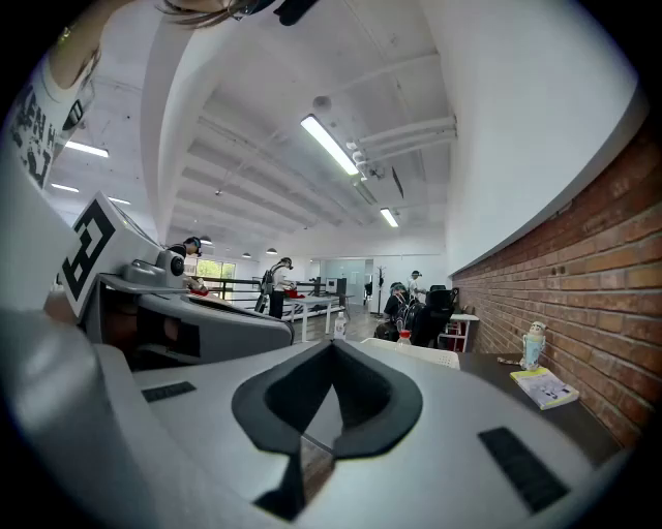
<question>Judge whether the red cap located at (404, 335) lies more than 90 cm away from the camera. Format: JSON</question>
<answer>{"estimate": false}</answer>
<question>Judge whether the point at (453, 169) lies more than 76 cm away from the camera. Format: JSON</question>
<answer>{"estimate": true}</answer>
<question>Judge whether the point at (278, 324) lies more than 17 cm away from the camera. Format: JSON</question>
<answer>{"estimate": false}</answer>
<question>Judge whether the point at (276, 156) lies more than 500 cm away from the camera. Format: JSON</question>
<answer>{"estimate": false}</answer>
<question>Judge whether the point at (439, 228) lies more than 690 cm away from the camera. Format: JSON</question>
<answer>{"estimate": false}</answer>
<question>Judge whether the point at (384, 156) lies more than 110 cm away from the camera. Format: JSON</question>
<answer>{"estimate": true}</answer>
